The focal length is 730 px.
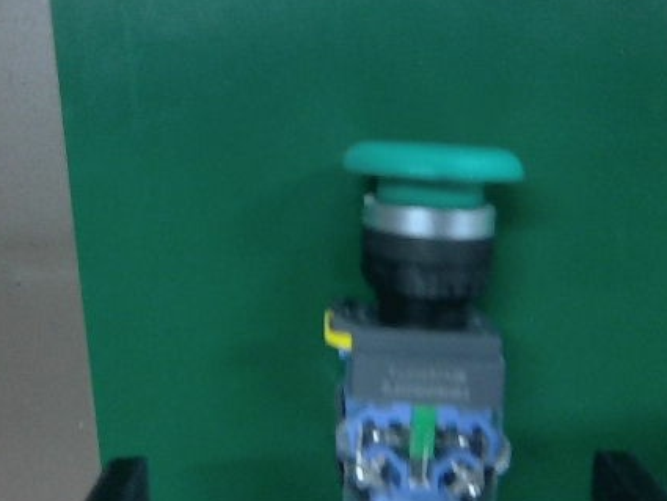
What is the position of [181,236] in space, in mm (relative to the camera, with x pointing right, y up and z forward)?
(-36, 3, 169)

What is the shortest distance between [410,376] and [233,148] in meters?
0.065

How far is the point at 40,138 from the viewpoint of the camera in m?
0.237

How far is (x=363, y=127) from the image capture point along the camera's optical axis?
0.167m

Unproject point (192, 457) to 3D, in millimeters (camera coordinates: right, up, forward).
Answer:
(-33, -49, 174)

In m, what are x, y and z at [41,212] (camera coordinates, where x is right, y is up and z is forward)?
(-0.098, 0.013, 0.240)

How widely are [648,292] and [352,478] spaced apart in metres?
0.081

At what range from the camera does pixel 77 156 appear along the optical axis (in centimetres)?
16.7

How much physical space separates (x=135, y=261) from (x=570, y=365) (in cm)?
10.5

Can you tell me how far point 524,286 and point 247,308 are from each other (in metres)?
0.065

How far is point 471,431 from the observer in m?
0.158

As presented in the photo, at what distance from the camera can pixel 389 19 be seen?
0.164 meters

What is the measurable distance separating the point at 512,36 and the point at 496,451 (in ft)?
0.303

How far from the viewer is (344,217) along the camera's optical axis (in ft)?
0.556

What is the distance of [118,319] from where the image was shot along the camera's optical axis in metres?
0.171

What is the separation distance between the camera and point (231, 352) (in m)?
0.172

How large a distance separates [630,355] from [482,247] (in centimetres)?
4.8

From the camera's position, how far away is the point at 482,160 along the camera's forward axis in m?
0.158
